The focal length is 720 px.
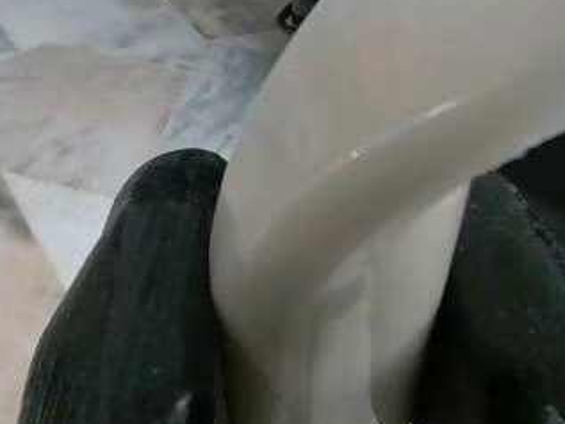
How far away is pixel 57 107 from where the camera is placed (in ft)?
3.797

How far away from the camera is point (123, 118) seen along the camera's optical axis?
1155 millimetres

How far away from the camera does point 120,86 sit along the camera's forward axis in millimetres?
1207

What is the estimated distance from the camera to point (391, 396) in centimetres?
7.3

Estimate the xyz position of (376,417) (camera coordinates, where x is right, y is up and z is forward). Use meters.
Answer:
(0.009, -0.021, 0.075)

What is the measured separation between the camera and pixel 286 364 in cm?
6.7

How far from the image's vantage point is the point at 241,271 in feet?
0.212

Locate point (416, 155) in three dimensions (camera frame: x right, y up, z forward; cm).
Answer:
(1.4, 0.6, 7.9)

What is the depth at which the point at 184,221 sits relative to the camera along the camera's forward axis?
7.1 cm

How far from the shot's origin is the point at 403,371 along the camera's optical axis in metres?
0.071

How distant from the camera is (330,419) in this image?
73 millimetres

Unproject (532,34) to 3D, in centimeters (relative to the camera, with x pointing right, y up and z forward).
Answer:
(2.4, 1.7, 7.3)
